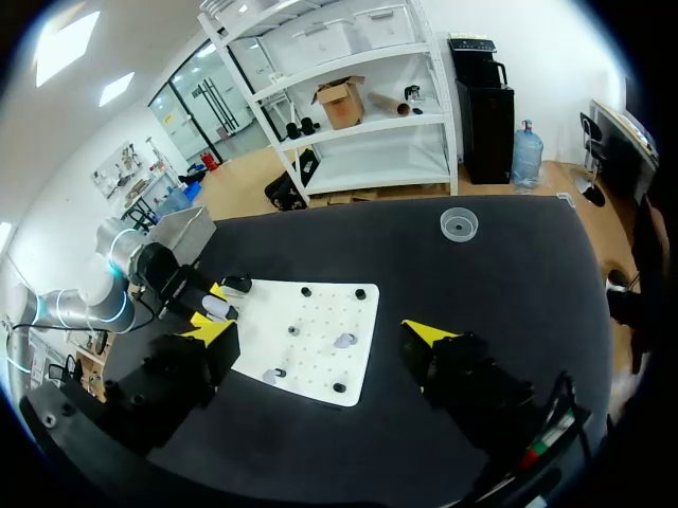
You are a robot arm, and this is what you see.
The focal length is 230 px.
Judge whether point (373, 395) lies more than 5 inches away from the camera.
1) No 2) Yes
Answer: 2
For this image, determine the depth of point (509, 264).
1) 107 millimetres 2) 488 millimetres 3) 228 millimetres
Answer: 3
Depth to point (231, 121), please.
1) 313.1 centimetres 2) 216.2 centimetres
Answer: 1
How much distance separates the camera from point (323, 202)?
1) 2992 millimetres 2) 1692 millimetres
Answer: 2
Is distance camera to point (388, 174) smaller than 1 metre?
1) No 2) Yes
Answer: 1
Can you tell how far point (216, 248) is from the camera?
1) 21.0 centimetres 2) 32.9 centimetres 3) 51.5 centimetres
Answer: 3
